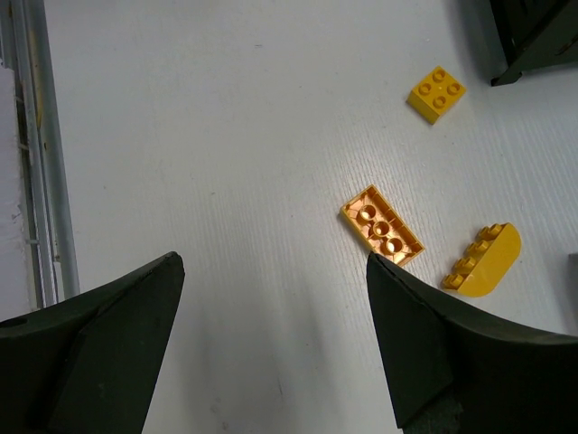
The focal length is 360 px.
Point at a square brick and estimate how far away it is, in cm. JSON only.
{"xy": [435, 93], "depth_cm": 28.6}
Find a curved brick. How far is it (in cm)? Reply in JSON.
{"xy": [484, 259], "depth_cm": 25.1}
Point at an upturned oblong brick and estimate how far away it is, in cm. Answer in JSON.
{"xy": [383, 225], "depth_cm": 27.7}
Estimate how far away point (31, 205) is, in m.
0.328
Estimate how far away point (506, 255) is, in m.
0.250
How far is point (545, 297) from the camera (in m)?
0.273
